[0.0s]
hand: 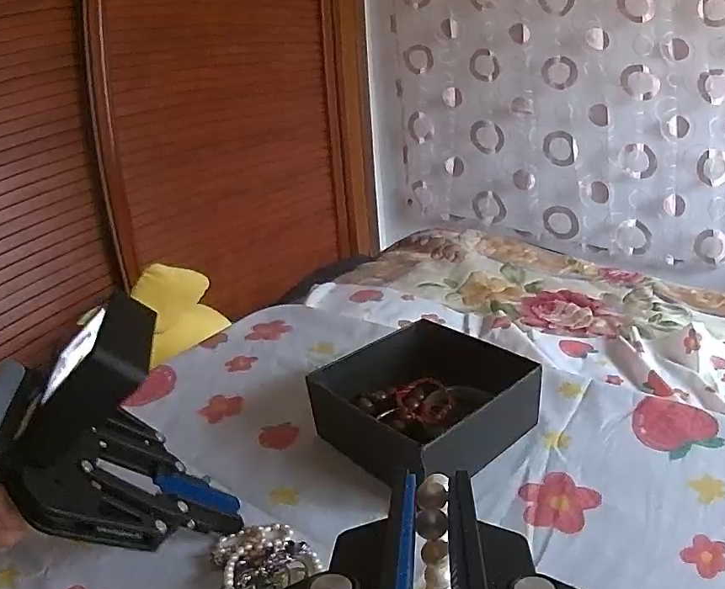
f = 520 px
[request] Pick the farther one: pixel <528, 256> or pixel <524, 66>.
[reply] Pixel <524, 66>
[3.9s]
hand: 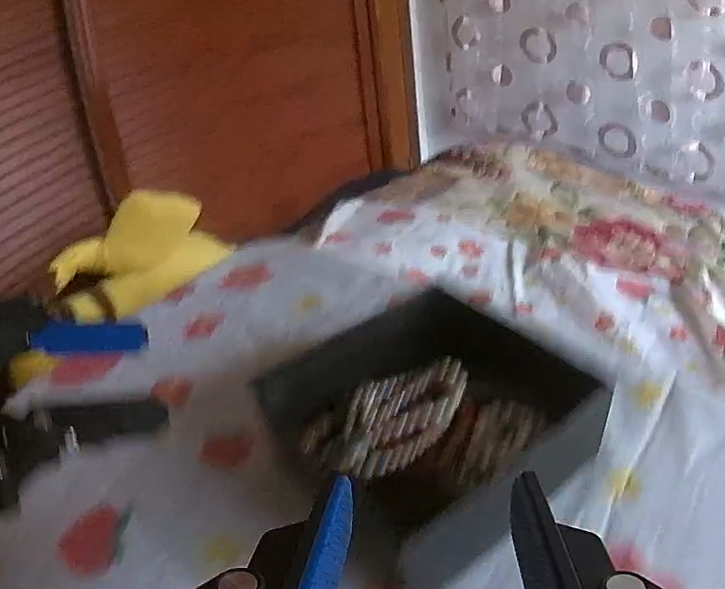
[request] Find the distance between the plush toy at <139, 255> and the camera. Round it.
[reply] 2ft
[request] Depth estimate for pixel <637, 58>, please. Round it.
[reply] 5ft
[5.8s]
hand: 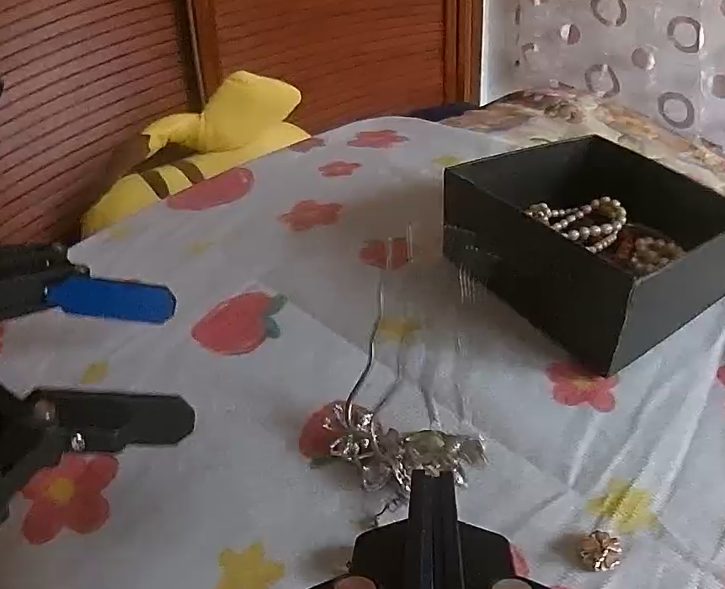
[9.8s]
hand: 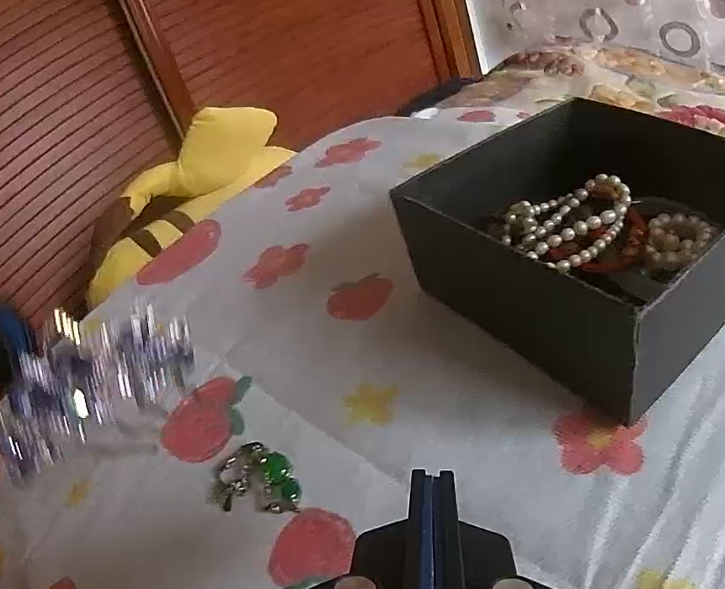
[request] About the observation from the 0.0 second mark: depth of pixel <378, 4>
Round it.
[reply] 7ft
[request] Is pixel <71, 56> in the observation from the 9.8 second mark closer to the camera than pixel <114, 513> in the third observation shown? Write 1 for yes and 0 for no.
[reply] 0
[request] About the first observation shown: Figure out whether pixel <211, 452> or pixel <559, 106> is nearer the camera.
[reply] Pixel <211, 452>
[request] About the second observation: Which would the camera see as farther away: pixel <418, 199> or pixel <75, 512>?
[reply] Pixel <418, 199>
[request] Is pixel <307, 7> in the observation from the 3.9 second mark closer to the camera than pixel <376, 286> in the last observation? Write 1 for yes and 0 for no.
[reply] 0
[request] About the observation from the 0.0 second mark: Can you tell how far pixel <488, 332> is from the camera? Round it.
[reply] 4ft
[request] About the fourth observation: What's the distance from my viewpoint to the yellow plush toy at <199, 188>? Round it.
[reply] 2ft
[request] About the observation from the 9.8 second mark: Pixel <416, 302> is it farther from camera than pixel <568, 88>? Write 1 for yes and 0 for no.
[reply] 0
